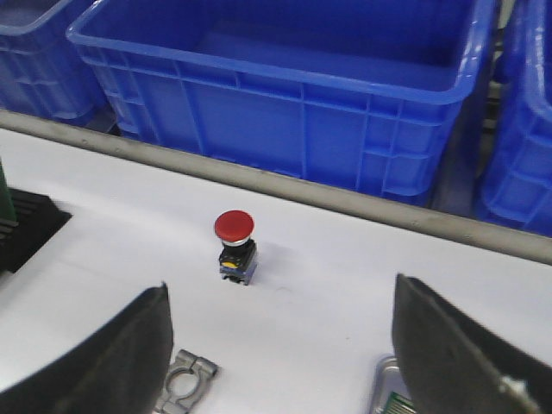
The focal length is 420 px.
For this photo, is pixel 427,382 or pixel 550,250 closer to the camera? Pixel 427,382.
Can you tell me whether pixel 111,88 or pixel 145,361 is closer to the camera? Pixel 145,361.
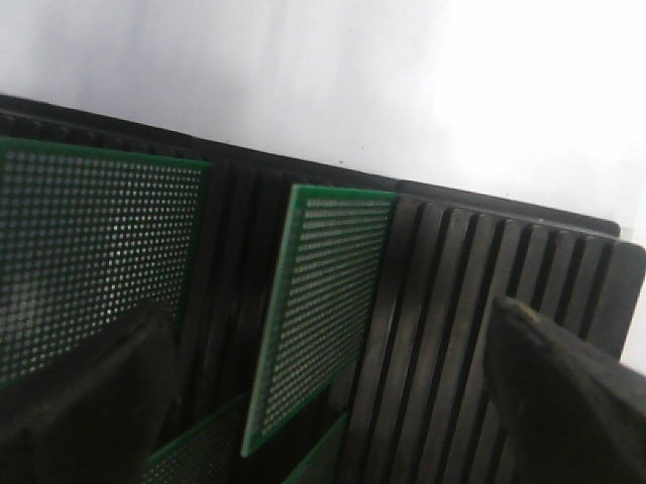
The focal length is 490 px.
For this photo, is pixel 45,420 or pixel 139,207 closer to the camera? Pixel 45,420.
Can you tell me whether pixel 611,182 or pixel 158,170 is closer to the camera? Pixel 158,170.
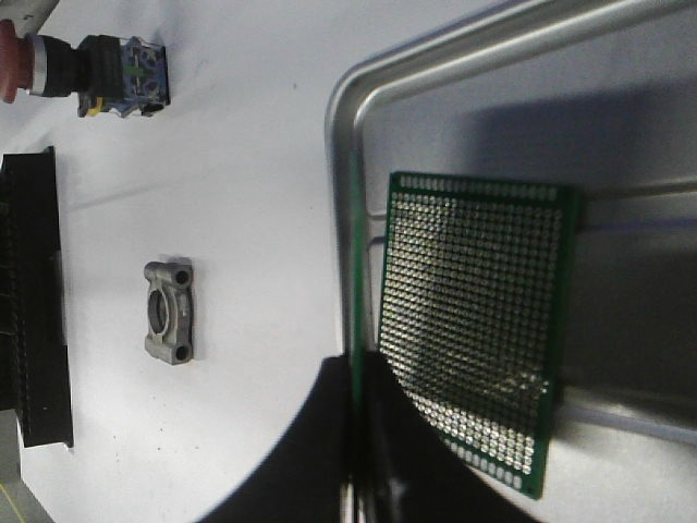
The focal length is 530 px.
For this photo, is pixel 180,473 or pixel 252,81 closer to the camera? Pixel 252,81.
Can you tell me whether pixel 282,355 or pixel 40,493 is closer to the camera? Pixel 282,355.
